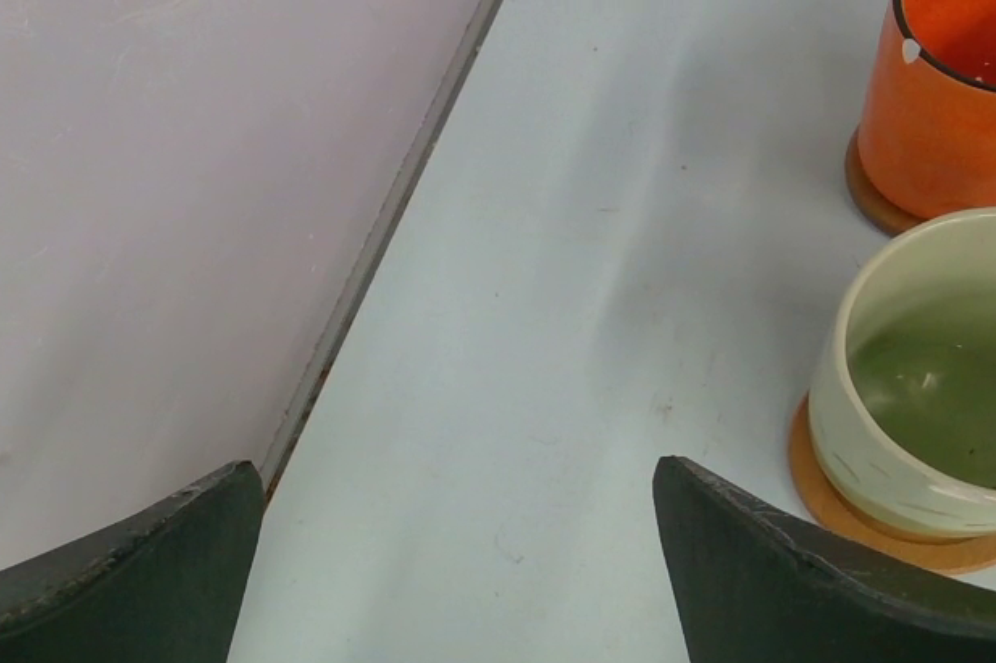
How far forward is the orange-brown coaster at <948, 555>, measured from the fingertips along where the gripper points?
Around 3.2 centimetres to go.

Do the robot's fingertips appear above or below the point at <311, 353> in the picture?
In the picture, the robot's fingertips are below the point at <311, 353>.

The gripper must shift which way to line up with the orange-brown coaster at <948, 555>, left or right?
Pretty sure it's right.

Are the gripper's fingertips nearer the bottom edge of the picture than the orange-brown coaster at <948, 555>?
No.

